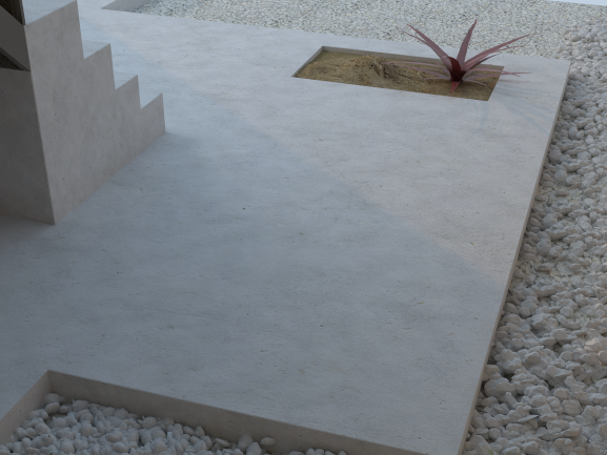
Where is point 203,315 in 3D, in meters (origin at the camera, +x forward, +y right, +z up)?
(2.92, -0.32, -0.28)

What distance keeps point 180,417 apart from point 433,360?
2.49 feet

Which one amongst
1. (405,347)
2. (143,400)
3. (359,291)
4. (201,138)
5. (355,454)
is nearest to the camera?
(355,454)

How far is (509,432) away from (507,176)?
4.99 ft

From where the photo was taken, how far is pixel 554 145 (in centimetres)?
432

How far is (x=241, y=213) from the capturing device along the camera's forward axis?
353cm

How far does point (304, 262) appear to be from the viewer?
127 inches

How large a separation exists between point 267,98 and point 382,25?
1.75 m

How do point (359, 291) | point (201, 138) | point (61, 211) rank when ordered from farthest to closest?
point (201, 138) > point (61, 211) > point (359, 291)

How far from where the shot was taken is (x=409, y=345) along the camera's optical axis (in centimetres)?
279

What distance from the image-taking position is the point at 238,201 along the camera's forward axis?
3.63m

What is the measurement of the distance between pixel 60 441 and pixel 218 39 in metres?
3.36

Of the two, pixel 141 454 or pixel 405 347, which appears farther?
pixel 405 347

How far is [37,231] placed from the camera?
3.40 m

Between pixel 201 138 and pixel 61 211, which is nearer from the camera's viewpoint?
pixel 61 211

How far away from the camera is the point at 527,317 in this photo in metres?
3.13

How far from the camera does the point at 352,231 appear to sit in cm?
342

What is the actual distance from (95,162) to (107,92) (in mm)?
274

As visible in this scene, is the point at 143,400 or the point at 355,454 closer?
the point at 355,454

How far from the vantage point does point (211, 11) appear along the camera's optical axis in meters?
6.33

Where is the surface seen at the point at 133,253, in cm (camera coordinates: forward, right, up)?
(326, -60, -9)

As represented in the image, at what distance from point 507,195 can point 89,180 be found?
64.4 inches

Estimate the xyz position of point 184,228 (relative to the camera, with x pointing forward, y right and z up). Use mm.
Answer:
(3429, -437, -5)
